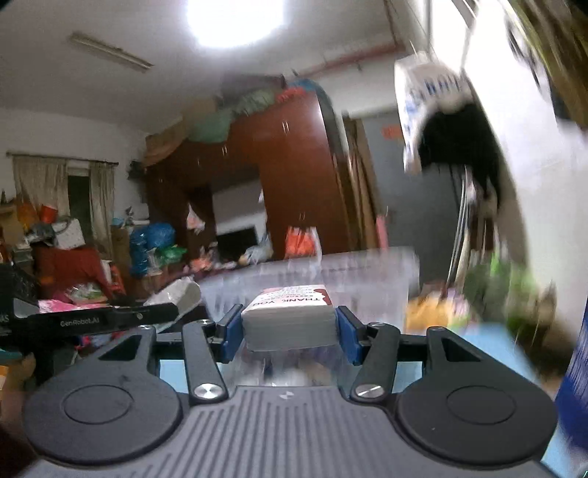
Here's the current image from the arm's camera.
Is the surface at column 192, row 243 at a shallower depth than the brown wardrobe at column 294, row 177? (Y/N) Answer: N
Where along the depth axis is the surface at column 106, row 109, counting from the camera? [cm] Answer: ~294 cm
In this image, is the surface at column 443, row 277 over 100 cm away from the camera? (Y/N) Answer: Y
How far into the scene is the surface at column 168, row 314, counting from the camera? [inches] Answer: ~8 in
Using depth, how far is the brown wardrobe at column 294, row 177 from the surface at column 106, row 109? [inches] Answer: ~120 in
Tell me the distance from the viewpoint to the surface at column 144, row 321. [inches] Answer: ~8 in
